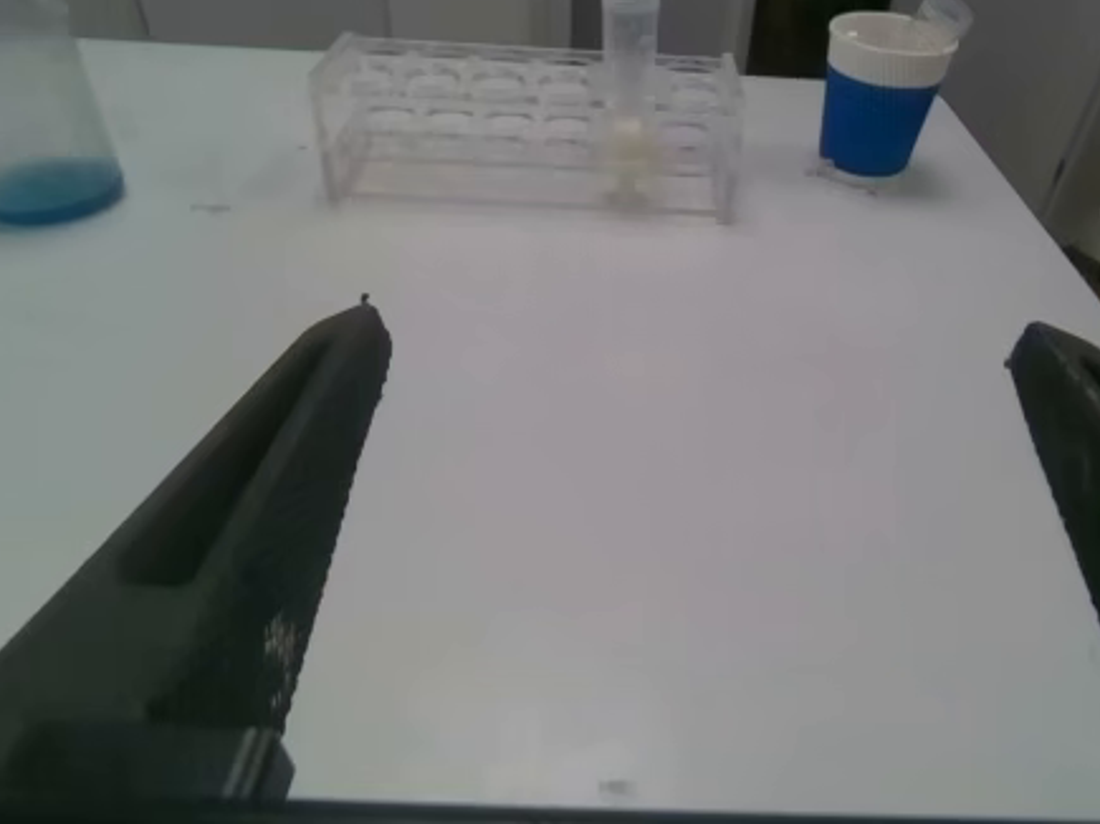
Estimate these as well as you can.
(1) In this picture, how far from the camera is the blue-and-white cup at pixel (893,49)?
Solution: The depth is 51.5 cm.
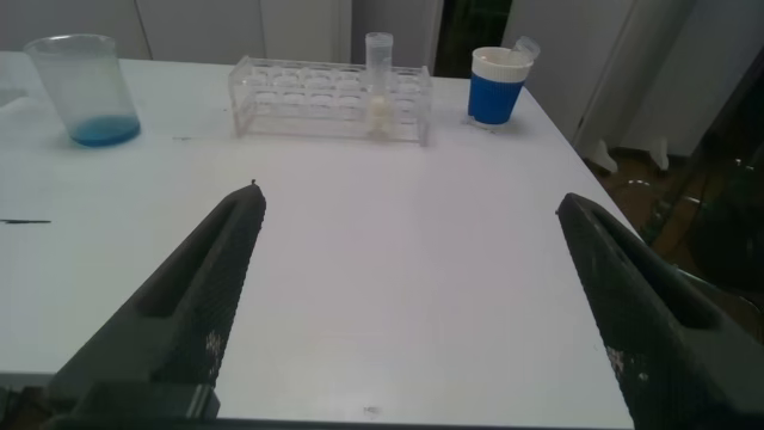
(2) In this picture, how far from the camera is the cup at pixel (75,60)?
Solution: The depth is 38.4 cm.
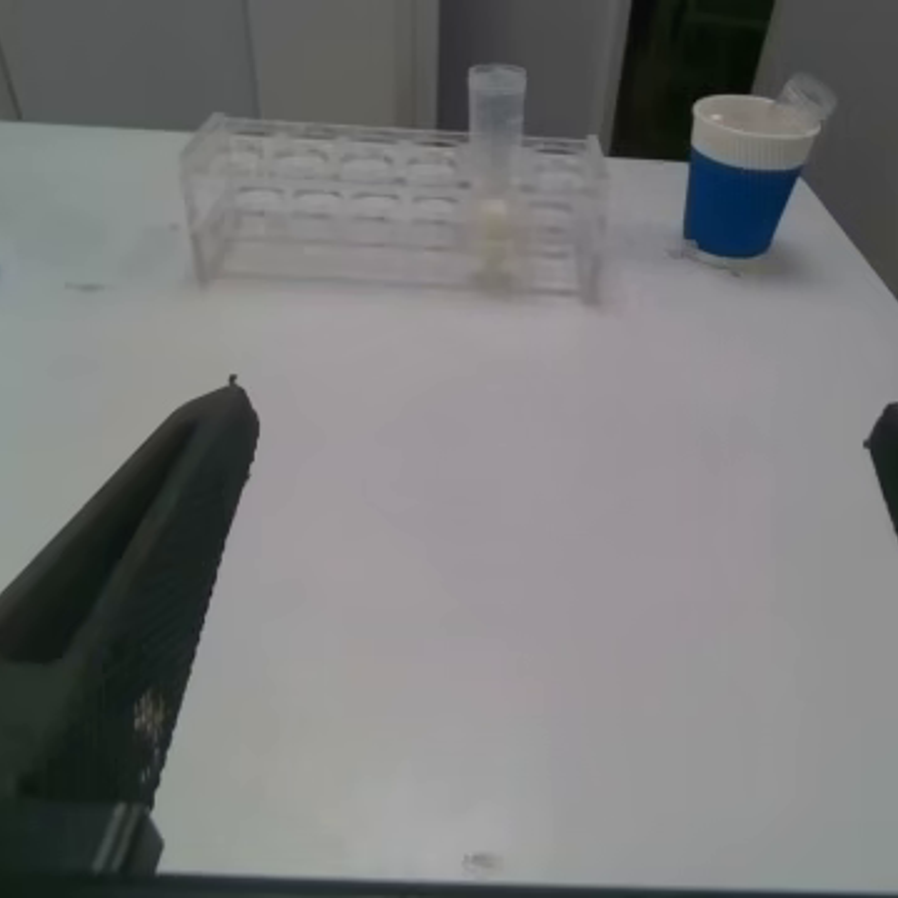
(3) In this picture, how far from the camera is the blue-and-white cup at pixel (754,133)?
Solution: The depth is 47.5 cm.
